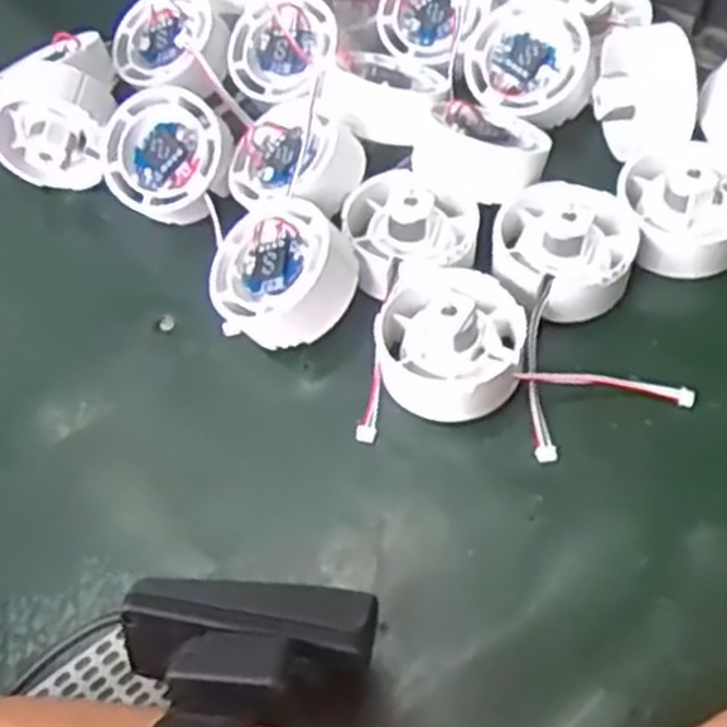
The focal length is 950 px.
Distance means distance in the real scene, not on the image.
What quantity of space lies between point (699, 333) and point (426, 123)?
0.14m

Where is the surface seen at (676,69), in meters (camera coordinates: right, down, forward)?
(0.128, -0.120, 0.391)

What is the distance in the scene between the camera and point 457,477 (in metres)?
0.34

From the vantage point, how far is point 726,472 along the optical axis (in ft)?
1.09

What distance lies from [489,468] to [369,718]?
11.0 cm

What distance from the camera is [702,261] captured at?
38.2 cm

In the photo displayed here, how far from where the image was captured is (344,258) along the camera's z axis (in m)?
0.36

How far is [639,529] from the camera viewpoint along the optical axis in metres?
0.33

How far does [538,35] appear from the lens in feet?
1.39

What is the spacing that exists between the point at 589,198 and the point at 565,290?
43 millimetres

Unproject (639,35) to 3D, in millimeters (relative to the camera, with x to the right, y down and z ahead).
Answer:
(116, -138, 403)

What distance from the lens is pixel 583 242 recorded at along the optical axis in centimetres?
36.9

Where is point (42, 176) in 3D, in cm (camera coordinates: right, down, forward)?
(-15.3, -8.9, 44.5)

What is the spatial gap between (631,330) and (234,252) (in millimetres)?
160

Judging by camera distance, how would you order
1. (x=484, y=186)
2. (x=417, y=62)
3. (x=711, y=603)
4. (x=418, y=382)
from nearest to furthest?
(x=711, y=603) → (x=418, y=382) → (x=484, y=186) → (x=417, y=62)

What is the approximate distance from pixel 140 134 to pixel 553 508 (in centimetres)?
23.5

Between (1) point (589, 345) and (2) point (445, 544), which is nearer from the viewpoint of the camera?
(2) point (445, 544)

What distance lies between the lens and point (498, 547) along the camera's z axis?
0.33 metres

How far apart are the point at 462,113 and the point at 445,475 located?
163mm

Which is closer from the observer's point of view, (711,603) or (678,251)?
(711,603)

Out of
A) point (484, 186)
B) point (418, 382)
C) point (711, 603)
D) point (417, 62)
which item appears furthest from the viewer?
point (417, 62)

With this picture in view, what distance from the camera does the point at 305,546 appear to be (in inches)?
12.95

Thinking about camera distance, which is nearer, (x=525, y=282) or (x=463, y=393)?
(x=463, y=393)
